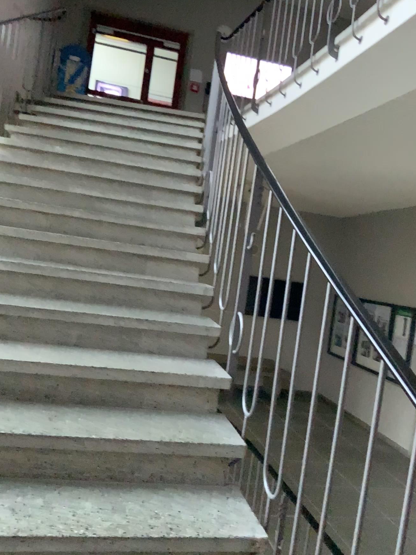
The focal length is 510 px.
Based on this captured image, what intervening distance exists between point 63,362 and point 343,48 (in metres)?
2.62

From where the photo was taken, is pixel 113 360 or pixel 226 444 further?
pixel 113 360

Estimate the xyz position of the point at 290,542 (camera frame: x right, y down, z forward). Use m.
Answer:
(0.31, 0.98, 1.90)

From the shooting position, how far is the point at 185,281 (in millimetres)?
2807

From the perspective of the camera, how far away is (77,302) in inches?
97.3

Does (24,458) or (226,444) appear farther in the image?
(226,444)

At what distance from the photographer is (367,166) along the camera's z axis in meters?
4.91

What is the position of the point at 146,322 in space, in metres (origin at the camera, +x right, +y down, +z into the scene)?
(-0.29, 0.21, 2.42)

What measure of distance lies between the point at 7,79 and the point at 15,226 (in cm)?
187

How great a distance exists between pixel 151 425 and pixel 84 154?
278cm

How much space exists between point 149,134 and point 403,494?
4.18m

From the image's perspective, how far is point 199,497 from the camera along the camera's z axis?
1.69 metres

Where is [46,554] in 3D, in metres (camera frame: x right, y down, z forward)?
(-0.44, 0.76, 1.41)

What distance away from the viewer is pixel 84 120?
4.74 metres

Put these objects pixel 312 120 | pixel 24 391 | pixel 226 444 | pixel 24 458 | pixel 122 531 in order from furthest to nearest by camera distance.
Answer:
pixel 312 120, pixel 24 391, pixel 226 444, pixel 24 458, pixel 122 531

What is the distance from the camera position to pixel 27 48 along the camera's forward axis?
175 inches

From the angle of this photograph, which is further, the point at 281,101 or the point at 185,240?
the point at 281,101

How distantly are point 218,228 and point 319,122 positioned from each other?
1744mm

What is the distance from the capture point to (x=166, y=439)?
1.77 meters

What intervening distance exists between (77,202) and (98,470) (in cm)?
206

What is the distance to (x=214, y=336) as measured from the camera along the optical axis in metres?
2.41

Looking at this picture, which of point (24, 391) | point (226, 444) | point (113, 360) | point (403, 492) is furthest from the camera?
point (113, 360)

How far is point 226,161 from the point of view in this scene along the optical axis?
126 inches
